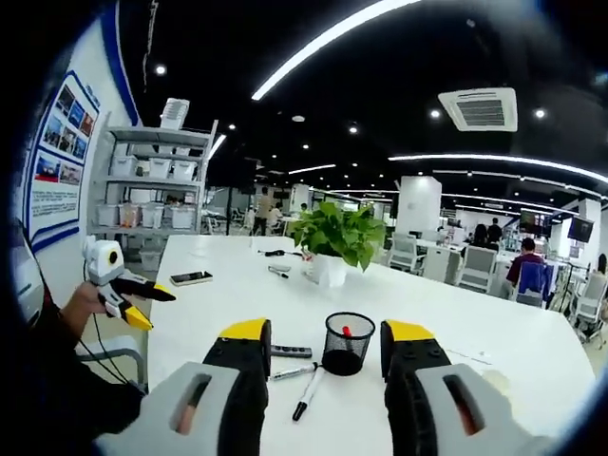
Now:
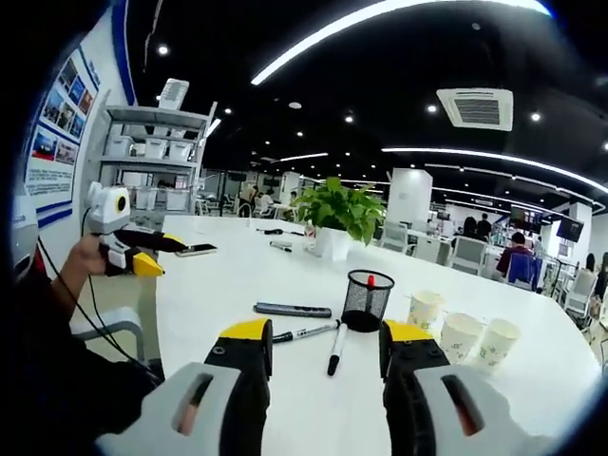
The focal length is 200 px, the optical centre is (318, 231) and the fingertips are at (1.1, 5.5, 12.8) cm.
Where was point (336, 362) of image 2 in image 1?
[303, 408]
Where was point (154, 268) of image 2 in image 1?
[144, 323]
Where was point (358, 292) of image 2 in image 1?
[336, 339]
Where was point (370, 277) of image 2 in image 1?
[344, 328]
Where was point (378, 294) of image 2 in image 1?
[356, 342]
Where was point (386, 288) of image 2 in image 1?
[364, 337]
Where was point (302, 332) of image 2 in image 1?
[277, 376]
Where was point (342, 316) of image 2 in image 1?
[322, 357]
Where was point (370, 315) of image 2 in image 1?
[352, 355]
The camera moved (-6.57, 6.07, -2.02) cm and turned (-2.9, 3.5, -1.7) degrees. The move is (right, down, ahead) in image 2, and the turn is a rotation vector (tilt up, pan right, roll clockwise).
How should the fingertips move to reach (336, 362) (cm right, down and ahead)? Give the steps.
In image 1: (303, 408)
Lens distortion: too large to triangulate
Depth by eye ~ 23.0 cm
Right of the camera ~ 2.4 cm
Down from the camera ~ 17.8 cm
From the fingertips = (right, down, depth) - fingertips = (2.4, 17.8, 23.0) - (1.1, 5.5, 12.8) = (1.3, 12.3, 10.2) cm
If I closed now, would that point be between the fingertips? no
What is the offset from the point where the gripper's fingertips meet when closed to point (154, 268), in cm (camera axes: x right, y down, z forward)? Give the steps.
In image 1: (144, 323)
Lens distortion: too large to triangulate
Depth by eye ~ 17.4 cm
Right of the camera ~ -19.3 cm
Down from the camera ~ 4.3 cm
From the fingertips = (right, down, depth) - fingertips = (-19.3, 4.3, 17.4) - (1.1, 5.5, 12.8) = (-20.4, -1.2, 4.6) cm
If I closed now, would that point be between the fingertips? no
